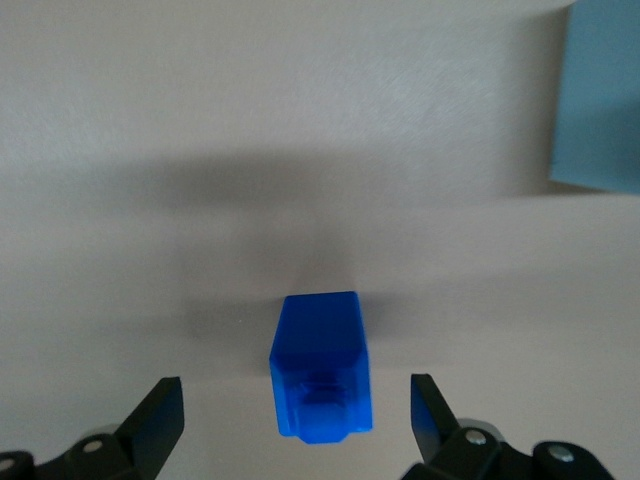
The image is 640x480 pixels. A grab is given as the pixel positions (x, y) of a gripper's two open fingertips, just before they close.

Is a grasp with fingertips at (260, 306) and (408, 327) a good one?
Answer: No

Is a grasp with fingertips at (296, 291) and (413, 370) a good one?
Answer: No

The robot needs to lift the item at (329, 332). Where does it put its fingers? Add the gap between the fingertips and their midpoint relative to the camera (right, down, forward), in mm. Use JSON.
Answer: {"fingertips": [[256, 375], [389, 367]], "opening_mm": 68, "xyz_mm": [-1, 67, 197]}

